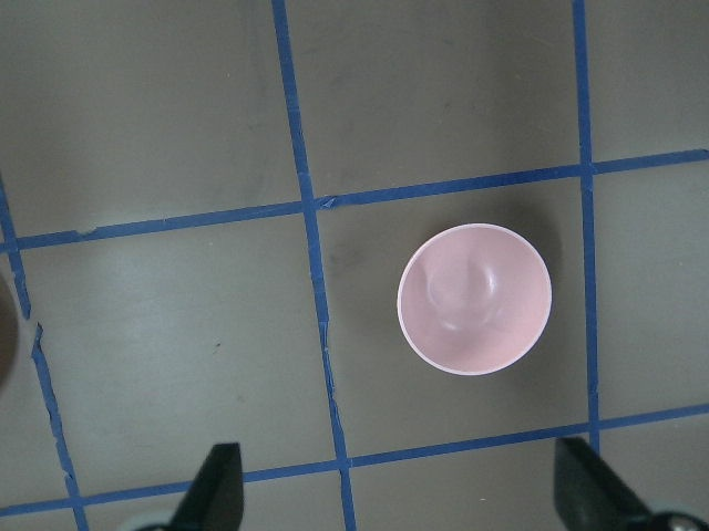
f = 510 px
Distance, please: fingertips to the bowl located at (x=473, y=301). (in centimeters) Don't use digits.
thirty centimetres
